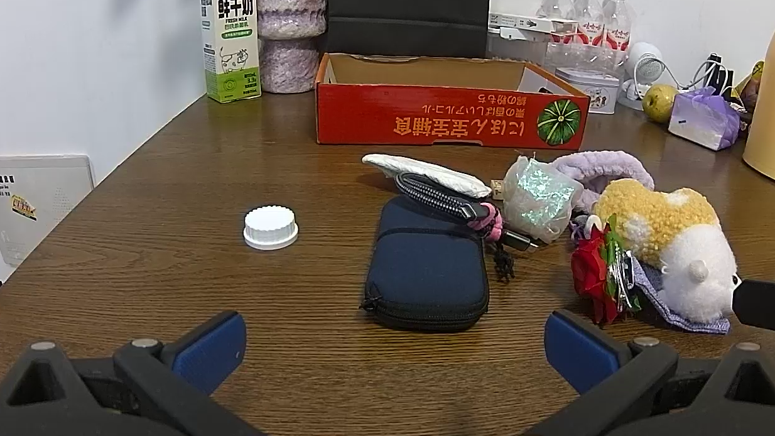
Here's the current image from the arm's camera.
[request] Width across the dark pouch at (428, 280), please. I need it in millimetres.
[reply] 72 millimetres
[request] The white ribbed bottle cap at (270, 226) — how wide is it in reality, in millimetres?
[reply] 39 millimetres
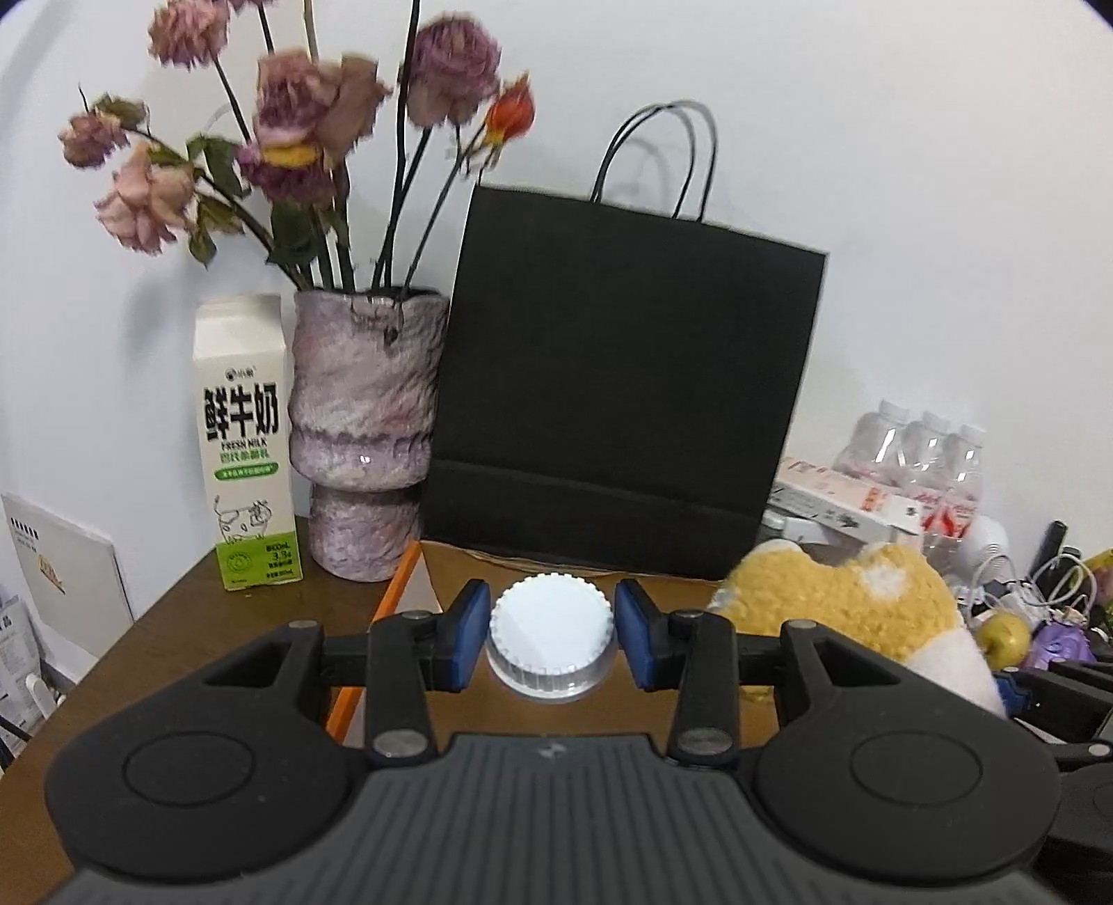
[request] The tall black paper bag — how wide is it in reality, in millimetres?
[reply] 248 millimetres
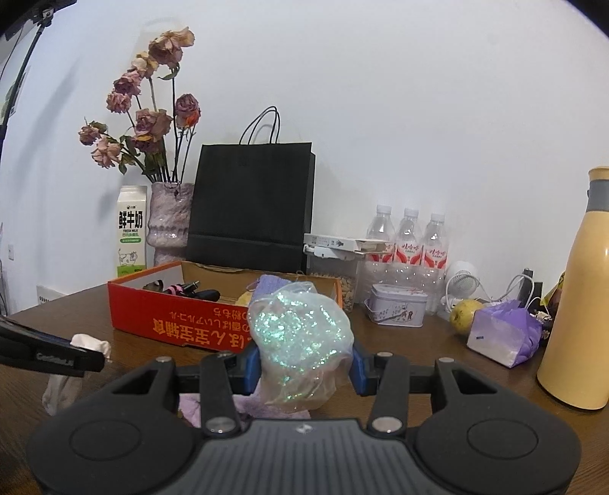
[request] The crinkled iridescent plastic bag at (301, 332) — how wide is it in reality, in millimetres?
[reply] 41 millimetres
